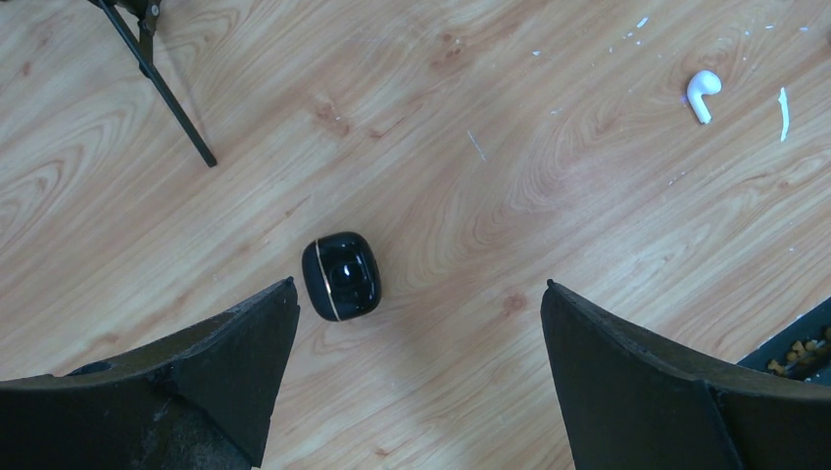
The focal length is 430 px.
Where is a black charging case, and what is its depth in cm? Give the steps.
Location: (341, 277)
Endpoints: (328, 235), (355, 318)
Span in pixels = sqrt((355 - 328)^2 + (318 - 235)^2) = 87 px
Real span: about 5.3 cm
Distance = focal length * real span / span in pixels = 430 * 5.3 / 87 = 26.2 cm
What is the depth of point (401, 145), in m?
0.276
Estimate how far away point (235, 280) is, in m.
0.282
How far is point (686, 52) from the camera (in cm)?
26.9
